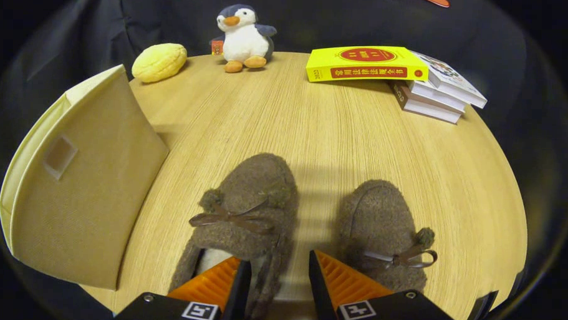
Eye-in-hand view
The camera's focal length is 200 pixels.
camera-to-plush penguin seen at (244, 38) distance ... 0.420 meters
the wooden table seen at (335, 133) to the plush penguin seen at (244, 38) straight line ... 0.364 meters
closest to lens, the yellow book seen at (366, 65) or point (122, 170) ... point (122, 170)
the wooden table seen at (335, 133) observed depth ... 0.316 meters
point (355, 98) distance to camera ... 0.378 meters
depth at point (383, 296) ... 0.063 meters
